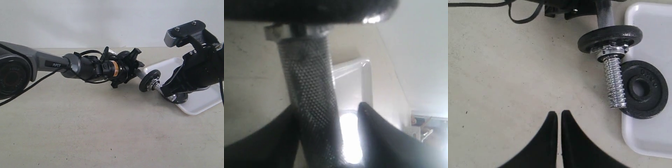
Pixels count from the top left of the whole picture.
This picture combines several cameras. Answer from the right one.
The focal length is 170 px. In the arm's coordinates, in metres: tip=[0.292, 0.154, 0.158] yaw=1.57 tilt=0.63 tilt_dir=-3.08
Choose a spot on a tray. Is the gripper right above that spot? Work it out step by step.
Tray: pixel (651, 138)
Spot straight below the gripper: (560, 123)
Gap right in the picture ≈ 0.142 m
Gap up in the picture ≈ -0.020 m
Picture right, in the arm's axes = (cos(yaw), sin(yaw)) = (cos(1.57), sin(1.57)) = (0.001, 1.000)
Picture up, in the arm's axes = (-sin(yaw), cos(yaw)) = (-1.000, 0.001)
Move = gap right × picture right + gap up × picture up = 0.142 × (0.001, 1.000) + (-0.020) × (-1.000, 0.001) = (0.020, 0.142) m
Goal = tip + move = (0.292, 0.154) + (0.020, 0.142) = (0.312, 0.296) m
Length of the move = √(0.020² + 0.142²) = 0.143 m
Lined up (within 0.02 m)? 0.143 ≥ 0.02, so no
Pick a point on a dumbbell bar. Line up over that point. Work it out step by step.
Dumbbell bar: pixel (616, 84)
Spot straight below the gripper: (560, 123)
Gap right in the picture ≈ 0.072 m
Gap up in the picture ≈ 0.050 m
Picture right, in the arm's axes = (cos(yaw), sin(yaw)) = (cos(1.57), sin(1.57)) = (0.001, 1.000)
Picture up, in the arm's axes = (-sin(yaw), cos(yaw)) = (-1.000, 0.001)
Move = gap right × picture right + gap up × picture up = 0.072 × (0.001, 1.000) + 0.050 × (-1.000, 0.001) = (-0.050, 0.072) m
Goal = tip + move = (0.292, 0.154) + (-0.050, 0.072) = (0.242, 0.226) m
Length of the move = √((-0.050)² + 0.072²) = 0.088 m
Lined up to begin with (within 0.02 m)? 0.088 ≥ 0.02, so no
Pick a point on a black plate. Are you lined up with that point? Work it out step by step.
Black plate: pixel (655, 99)
Spot straight below the gripper: (560, 123)
Gap right in the picture ≈ 0.146 m
Gap up in the picture ≈ 0.038 m
Picture right, in the arm's axes = (cos(yaw), sin(yaw)) = (cos(1.57), sin(1.57)) = (0.001, 1.000)
Picture up, in the arm's axes = (-sin(yaw), cos(yaw)) = (-1.000, 0.001)
Move = gap right × picture right + gap up × picture up = 0.146 × (0.001, 1.000) + 0.038 × (-1.000, 0.001) = (-0.038, 0.146) m
Goal = tip + move = (0.292, 0.154) + (-0.038, 0.146) = (0.254, 0.300) m
Length of the move = √((-0.038)² + 0.146²) = 0.151 m
Lined up (within 0.02 m)? 0.151 ≥ 0.02, so no
